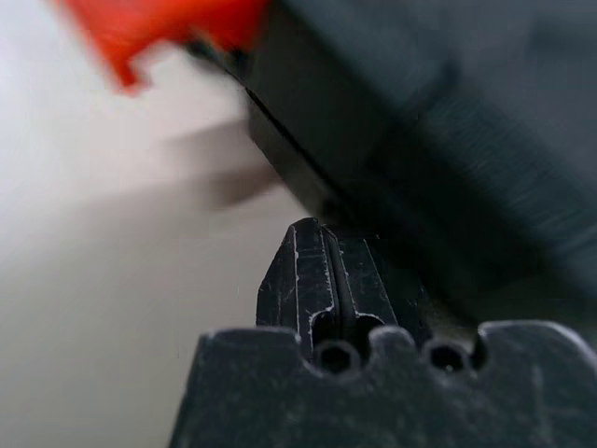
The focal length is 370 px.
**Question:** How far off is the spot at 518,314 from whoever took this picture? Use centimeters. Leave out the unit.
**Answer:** 6.6

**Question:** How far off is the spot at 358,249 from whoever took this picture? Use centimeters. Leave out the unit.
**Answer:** 7.4

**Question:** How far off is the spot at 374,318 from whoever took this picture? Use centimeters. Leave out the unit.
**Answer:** 6.0

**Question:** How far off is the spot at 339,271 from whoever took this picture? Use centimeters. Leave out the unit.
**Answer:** 6.9

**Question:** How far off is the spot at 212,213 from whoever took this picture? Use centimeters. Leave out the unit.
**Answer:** 10.2

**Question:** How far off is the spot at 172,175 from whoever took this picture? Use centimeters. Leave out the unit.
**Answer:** 10.3

